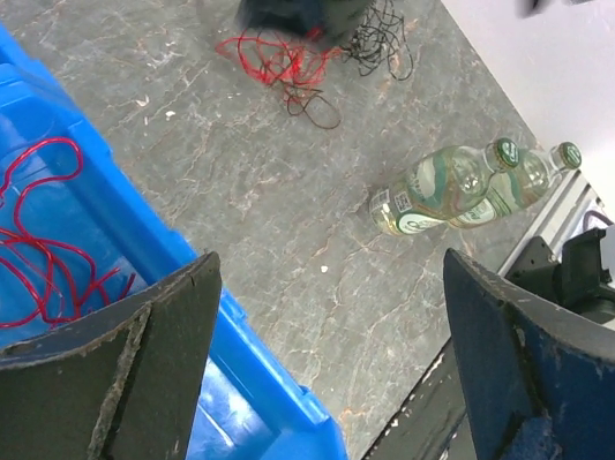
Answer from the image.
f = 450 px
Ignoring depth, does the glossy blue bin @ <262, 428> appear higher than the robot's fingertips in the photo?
No.
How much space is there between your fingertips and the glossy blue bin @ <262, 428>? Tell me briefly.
My estimate: 27.0 cm.
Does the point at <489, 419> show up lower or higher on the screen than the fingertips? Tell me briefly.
In the 2D image, the point at <489, 419> appears lower than the fingertips.
